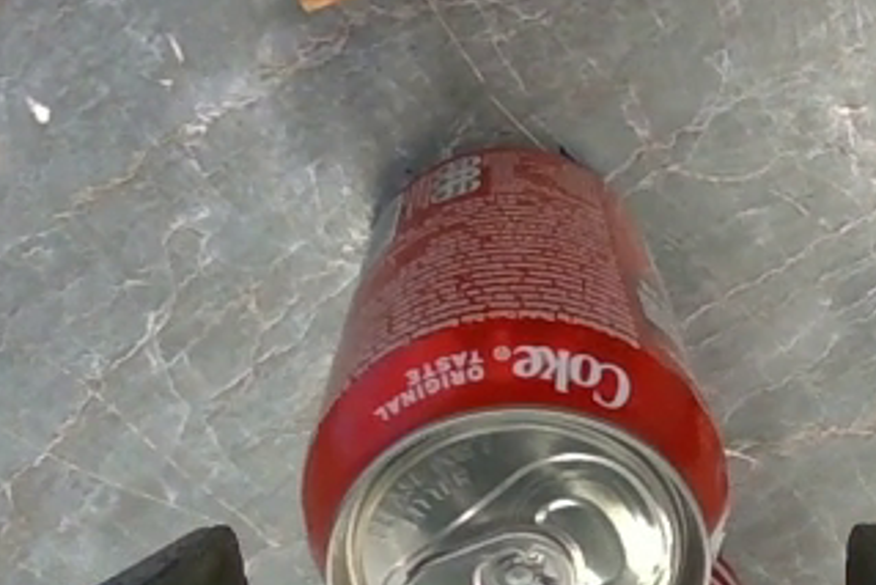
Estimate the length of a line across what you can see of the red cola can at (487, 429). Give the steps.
Actual size ≈ 5.9 cm
Edges: (330, 386), (727, 497)
Apparent size = √((727 − 330)² + (497 − 386)²) = 412 px
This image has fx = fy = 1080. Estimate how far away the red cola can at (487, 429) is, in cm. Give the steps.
Distance from the camera = focal length × actual size ÷ apparent size = 1080 × 5.9 ÷ 412 = 15.5 cm
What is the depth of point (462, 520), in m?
0.146
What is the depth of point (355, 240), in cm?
24.4
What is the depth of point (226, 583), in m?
0.141
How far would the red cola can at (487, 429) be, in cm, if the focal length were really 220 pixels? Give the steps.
Distance from the camera = focal length × actual size ÷ apparent size = 220 × 5.9 ÷ 412 = 3.2 cm
